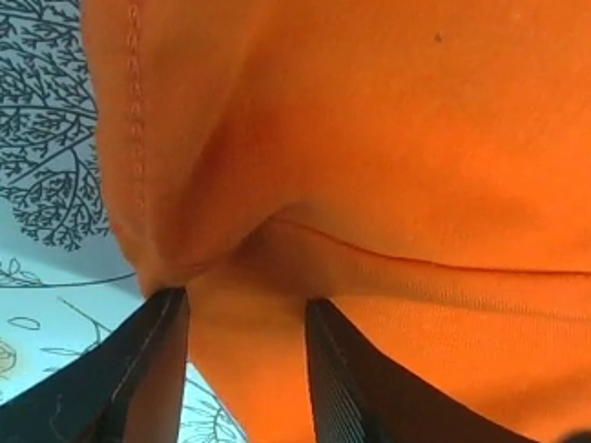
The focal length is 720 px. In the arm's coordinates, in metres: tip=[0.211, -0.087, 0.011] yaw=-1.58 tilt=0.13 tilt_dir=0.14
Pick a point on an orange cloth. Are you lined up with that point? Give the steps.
Orange cloth: pixel (466, 57)
Where the gripper would land: (239, 306)
Offset right in the image ≈ 0.034 m
Offset up in the image ≈ 0.059 m
Image right, in the arm's axes = (cos(yaw), sin(yaw)) = (cos(-1.58), sin(-1.58)) = (-0.009, -1.000)
Image up, in the arm's axes = (-sin(yaw), cos(yaw)) = (1.000, -0.009)
Move = offset right * image right + offset up * image up = 0.034 * (-0.009, -1.000) + 0.059 * (1.000, -0.009) = (0.059, -0.035) m
Target = tip + move = (0.211, -0.087) + (0.059, -0.035) = (0.270, -0.122) m
Distance to move = sqrt(0.059^2 + (-0.035)^2) = 0.069 m
Lined up (within 0.02 m)? 0.069 >= 0.02, so no
